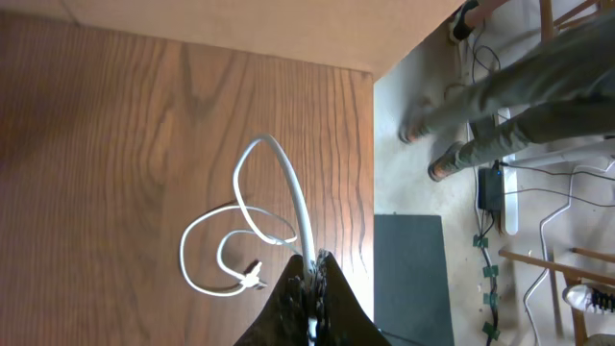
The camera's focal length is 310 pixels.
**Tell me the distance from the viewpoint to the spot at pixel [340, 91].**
44.7cm

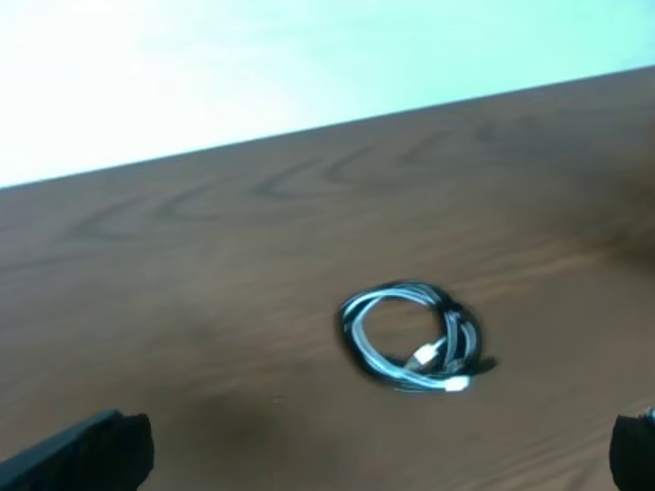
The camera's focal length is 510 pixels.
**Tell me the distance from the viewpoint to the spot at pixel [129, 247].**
56.6cm

